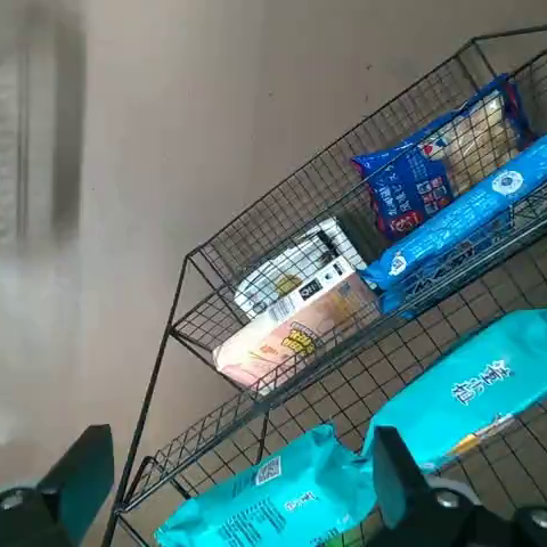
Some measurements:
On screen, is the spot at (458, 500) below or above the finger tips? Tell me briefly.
The spot at (458, 500) appears below the finger tips in the image.

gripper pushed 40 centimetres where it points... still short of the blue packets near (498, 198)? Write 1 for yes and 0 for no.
0

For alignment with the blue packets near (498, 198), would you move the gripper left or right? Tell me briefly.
The blue packets near (498, 198) lies to the gripper's right.

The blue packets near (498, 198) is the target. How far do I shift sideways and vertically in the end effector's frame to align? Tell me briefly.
You'd move 19.3 centimetres right and 9.3 centimetres up.

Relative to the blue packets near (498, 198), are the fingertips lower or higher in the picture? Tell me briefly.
In the picture, the fingertips appear lower than the blue packets near (498, 198).

